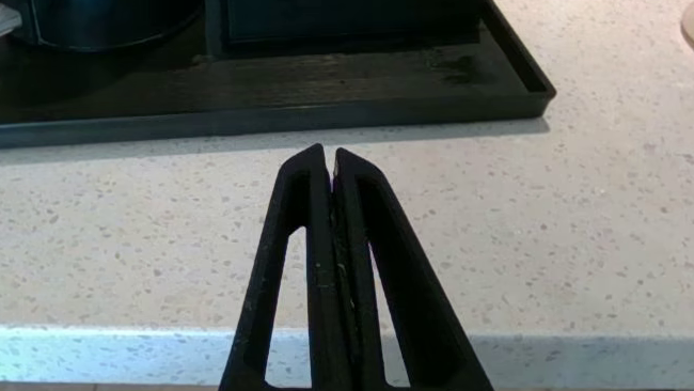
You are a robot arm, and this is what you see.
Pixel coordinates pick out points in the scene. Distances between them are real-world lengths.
Between pixel <66, 173> and pixel <375, 0>, the distance is 21.8 centimetres.
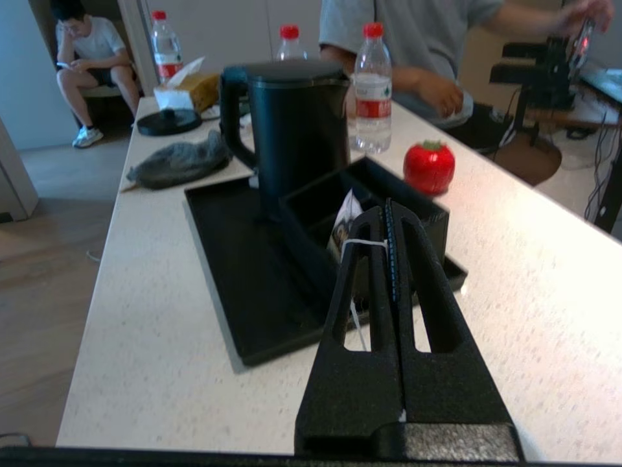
Between pixel <8, 268> and pixel <597, 324>, the distance is 257.0 centimetres.
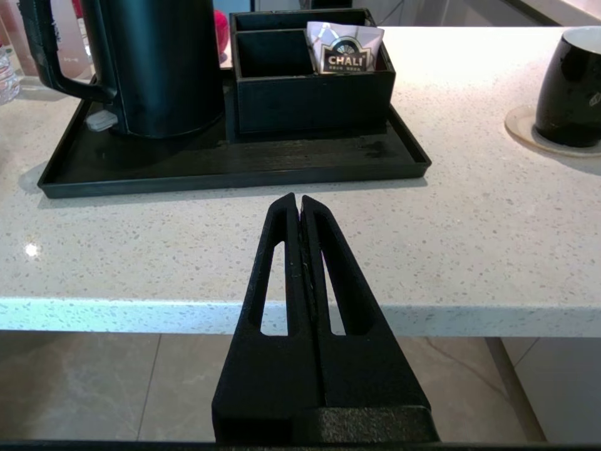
Between pixel <345, 129> and pixel <560, 302>, the distance is 26.3 centimetres.
